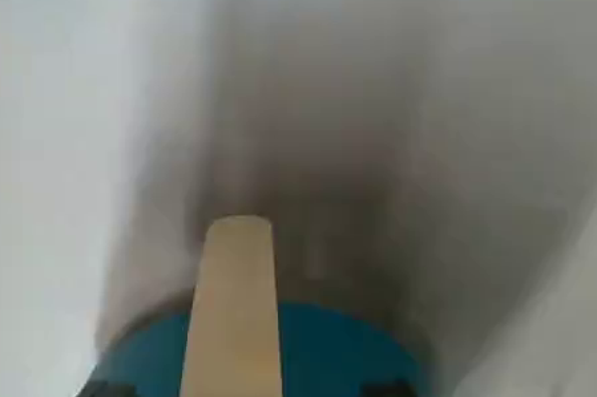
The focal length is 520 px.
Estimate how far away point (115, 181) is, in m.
0.261
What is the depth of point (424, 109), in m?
0.248
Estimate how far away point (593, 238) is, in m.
0.289
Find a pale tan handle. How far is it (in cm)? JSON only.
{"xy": [232, 393], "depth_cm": 17.1}
